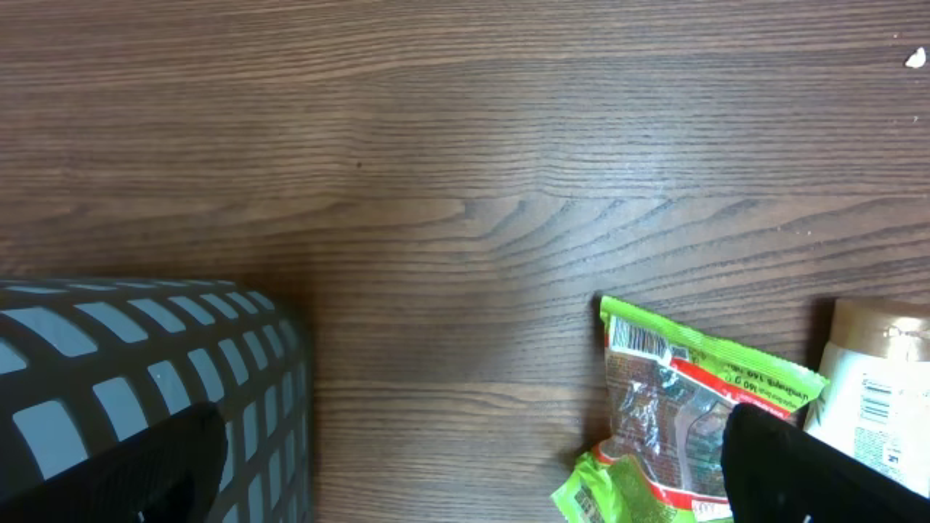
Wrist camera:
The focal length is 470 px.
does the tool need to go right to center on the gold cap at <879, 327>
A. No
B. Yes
B.
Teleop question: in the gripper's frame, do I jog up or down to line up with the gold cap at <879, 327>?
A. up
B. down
B.
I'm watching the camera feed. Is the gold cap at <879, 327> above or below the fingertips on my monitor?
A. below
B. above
B.
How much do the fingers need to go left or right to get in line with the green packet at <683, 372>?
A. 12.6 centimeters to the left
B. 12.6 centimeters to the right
B.
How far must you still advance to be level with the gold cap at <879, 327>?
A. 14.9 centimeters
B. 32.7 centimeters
A.
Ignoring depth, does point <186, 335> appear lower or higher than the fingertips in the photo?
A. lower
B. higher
B.
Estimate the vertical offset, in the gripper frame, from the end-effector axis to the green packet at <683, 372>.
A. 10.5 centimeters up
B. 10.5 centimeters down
B.
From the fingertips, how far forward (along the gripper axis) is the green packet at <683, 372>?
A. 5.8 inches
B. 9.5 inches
A.
